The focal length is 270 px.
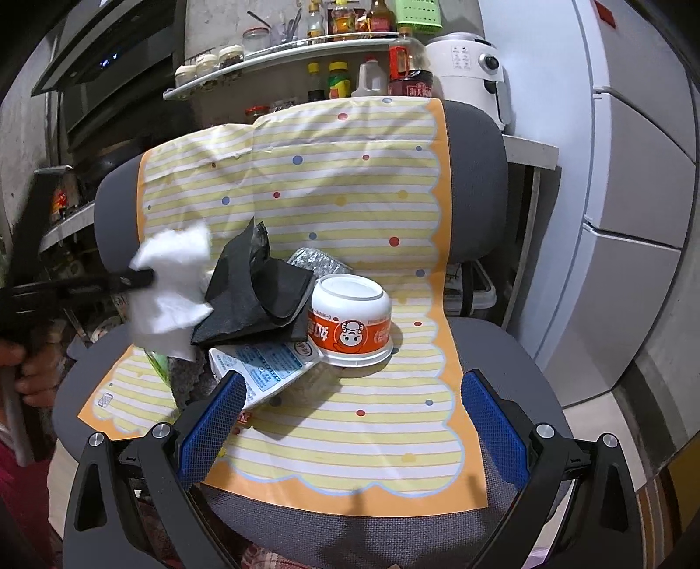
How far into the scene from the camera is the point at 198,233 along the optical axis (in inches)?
9.78

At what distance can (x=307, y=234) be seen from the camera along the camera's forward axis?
0.402m

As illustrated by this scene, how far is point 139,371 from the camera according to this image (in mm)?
343

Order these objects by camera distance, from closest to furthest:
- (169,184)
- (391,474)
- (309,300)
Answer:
(391,474) < (309,300) < (169,184)

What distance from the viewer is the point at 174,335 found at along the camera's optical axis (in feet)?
0.704

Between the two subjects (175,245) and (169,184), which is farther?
(169,184)

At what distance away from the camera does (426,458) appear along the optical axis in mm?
229

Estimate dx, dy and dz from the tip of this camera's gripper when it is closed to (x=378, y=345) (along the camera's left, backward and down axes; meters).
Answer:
(-0.032, -0.208, 0.022)

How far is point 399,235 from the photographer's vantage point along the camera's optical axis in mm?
396

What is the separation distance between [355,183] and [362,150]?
0.174 ft

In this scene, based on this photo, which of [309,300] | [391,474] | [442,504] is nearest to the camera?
[442,504]

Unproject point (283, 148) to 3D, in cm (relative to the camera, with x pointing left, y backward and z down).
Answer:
(10.5, -35.6, -23.0)

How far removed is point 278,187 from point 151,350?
287 millimetres

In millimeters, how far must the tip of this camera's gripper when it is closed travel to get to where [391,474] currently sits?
164

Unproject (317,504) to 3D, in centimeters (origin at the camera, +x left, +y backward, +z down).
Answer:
(3.2, -19.3, 18.9)

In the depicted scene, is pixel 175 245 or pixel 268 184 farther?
pixel 268 184

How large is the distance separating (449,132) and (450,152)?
34 mm

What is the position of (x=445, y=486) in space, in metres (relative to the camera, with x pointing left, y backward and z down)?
(-0.087, -0.198, 0.177)

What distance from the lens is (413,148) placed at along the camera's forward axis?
0.349 meters

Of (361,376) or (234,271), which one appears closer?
(234,271)

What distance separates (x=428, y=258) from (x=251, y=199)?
0.965 ft

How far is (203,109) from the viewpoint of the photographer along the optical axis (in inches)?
27.07

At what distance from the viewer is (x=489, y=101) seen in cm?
46.9

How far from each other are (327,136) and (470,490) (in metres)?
0.480

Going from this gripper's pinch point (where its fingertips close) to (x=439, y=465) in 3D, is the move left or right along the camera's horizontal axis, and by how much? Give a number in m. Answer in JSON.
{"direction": "right", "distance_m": 0.085}

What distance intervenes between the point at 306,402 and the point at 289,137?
1.232 ft

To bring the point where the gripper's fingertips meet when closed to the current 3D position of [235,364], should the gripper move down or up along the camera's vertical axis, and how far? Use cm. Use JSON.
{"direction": "down", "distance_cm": 2.6}
